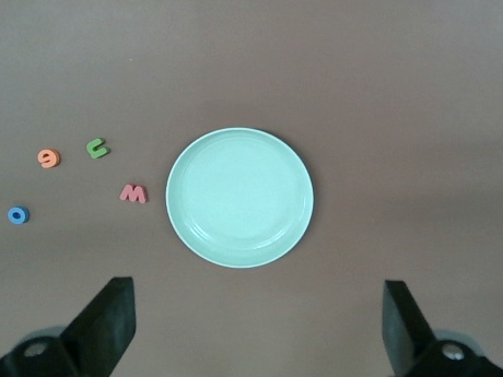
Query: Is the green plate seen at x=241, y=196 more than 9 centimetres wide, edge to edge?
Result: Yep
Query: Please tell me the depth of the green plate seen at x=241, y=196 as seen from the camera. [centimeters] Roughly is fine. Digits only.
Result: 59
